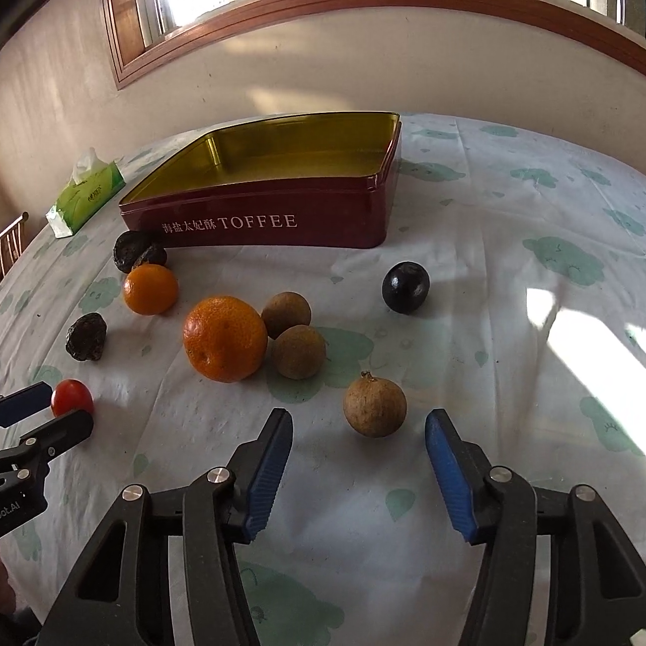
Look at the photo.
If the robot picked up the dark round fruit near column 405, row 285 and carried it over to the small brown fruit near column 374, row 404, would it move up or down in the image?
Answer:
down
With the gripper camera view in mind, would the dark round fruit near column 405, row 285 be narrower than 0.4 in?
Answer:
no
Is the small brown fruit near column 374, row 404 thinner than 2 in in width?
Answer:
yes
